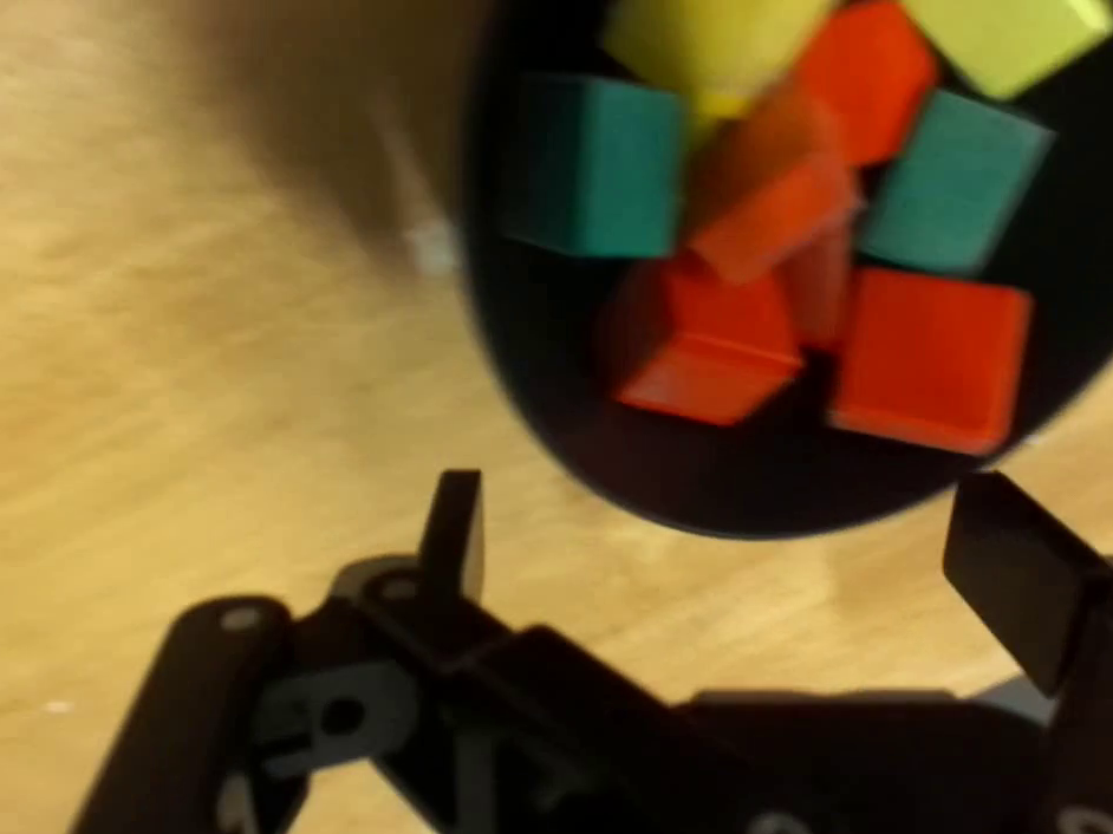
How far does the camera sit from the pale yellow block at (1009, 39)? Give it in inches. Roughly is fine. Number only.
7
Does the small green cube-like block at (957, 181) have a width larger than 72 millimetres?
no
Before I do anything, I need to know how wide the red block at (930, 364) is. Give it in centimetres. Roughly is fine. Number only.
4
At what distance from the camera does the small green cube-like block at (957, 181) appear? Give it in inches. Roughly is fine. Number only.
8
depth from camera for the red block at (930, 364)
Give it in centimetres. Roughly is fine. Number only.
21
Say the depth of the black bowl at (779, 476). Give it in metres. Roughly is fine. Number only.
0.23
